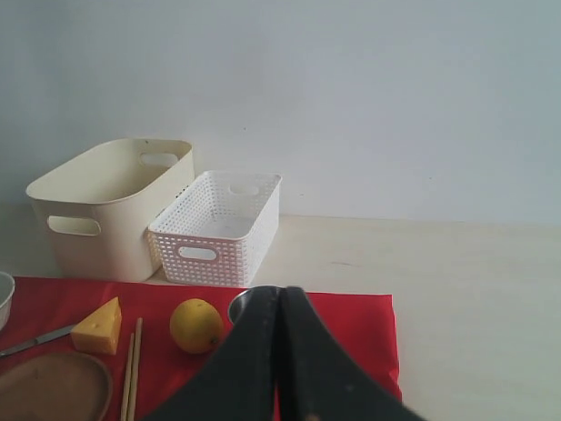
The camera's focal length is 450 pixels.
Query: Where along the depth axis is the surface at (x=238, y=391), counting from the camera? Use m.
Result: about 0.072 m
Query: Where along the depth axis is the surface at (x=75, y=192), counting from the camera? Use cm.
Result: about 71.6 cm
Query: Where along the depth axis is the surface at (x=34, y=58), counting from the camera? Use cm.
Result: about 75.0 cm
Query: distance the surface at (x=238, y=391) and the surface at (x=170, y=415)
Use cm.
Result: about 1.1 cm
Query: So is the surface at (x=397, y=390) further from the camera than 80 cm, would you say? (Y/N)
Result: N
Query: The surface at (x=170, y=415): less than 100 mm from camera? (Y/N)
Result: Y
